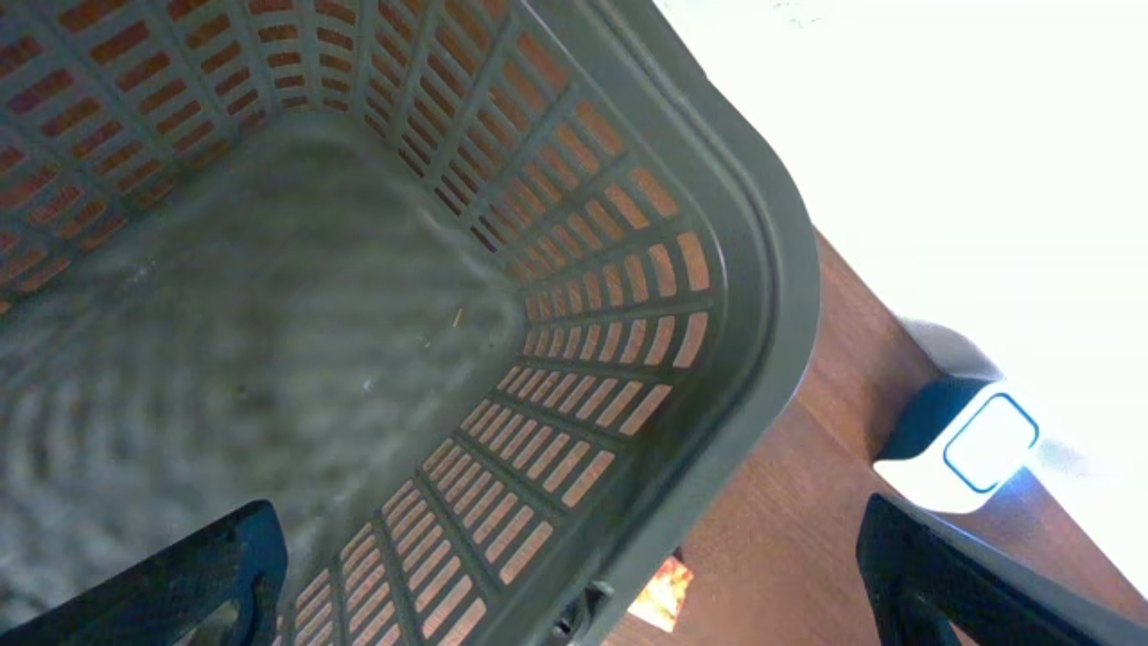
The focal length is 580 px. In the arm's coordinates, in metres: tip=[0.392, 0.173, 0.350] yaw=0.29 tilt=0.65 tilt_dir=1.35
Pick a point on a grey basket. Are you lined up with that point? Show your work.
Grey basket: pixel (436, 323)
Spot straight below the gripper: (406, 415)
Gap right in the image ≈ 0.019 m
Gap up in the image ≈ 0.065 m
Image right, in the arm's axes = (cos(yaw), sin(yaw)) = (cos(0.29), sin(0.29)) = (0.958, 0.286)
Image up, in the arm's axes = (-sin(yaw), cos(yaw)) = (-0.286, 0.958)
Move = gap right × image right + gap up × image up = 0.019 × (0.958, 0.286) + 0.065 × (-0.286, 0.958) = (0.000, 0.068) m
Target = tip + move = (0.392, 0.173) + (0.000, 0.068) = (0.392, 0.241) m
Length of the move = √(0.000² + 0.068²) = 0.068 m
Lined up (within 0.02 m)? 0.068 ≥ 0.02, so no
